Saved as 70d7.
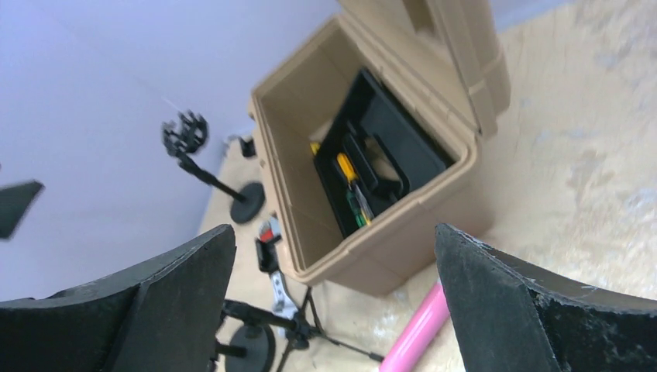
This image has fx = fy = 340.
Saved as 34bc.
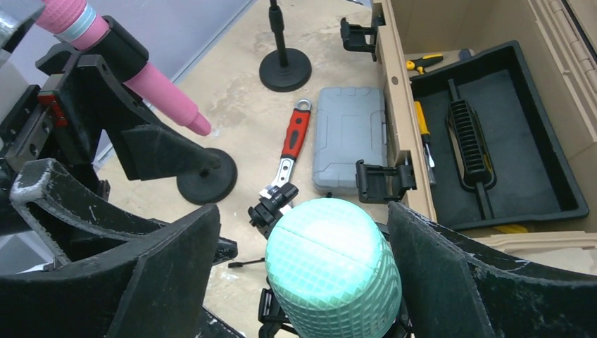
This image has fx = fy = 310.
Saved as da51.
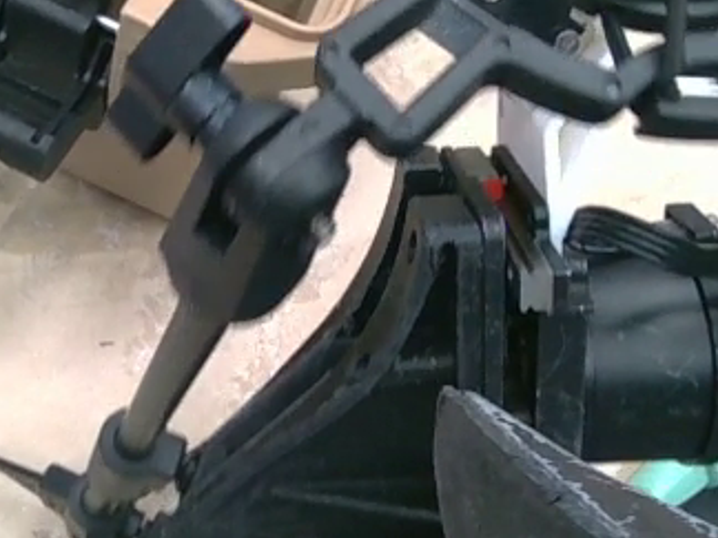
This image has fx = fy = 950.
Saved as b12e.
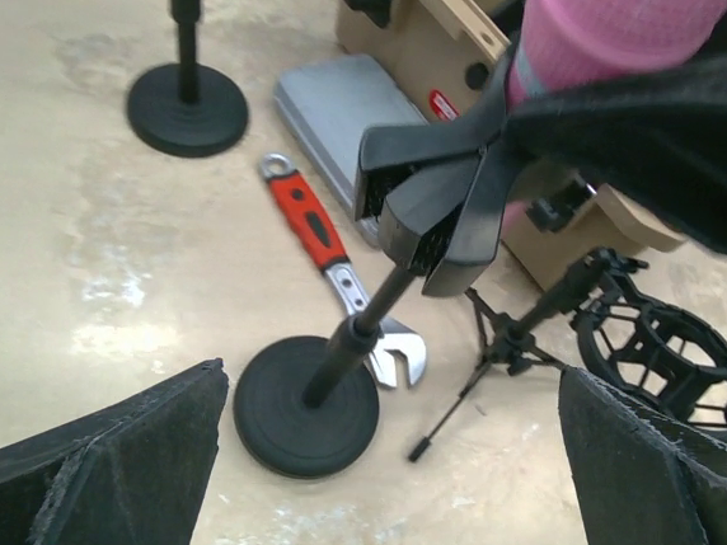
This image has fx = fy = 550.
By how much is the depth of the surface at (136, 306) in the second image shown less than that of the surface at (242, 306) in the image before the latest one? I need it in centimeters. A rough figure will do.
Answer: 13 centimeters
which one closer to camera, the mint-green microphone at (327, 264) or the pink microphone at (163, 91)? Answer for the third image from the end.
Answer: the mint-green microphone
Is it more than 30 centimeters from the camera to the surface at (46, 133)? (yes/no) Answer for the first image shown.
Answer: yes
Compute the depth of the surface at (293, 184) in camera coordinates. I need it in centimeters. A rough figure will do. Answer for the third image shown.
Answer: 18 centimeters
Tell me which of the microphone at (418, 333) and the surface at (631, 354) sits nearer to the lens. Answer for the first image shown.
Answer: the surface at (631, 354)
